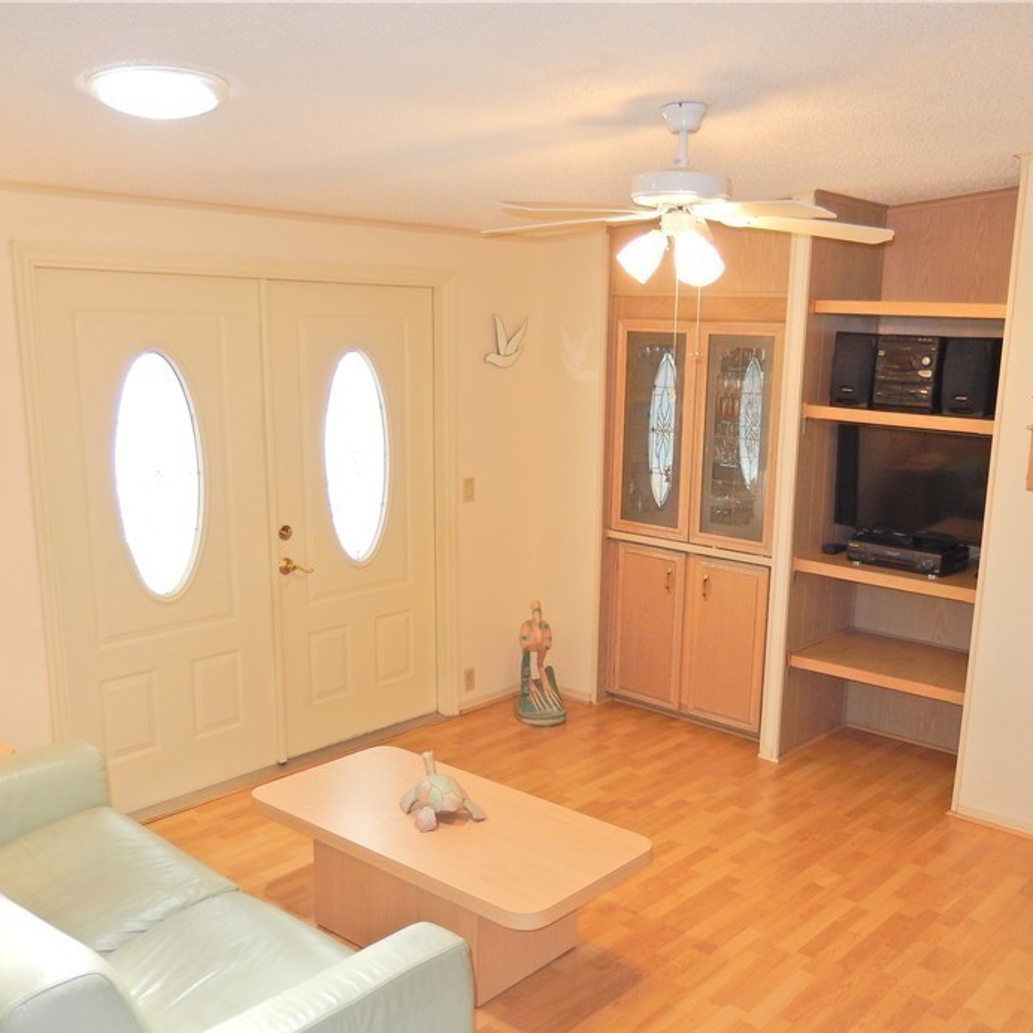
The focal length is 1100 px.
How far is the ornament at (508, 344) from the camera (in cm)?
533.2
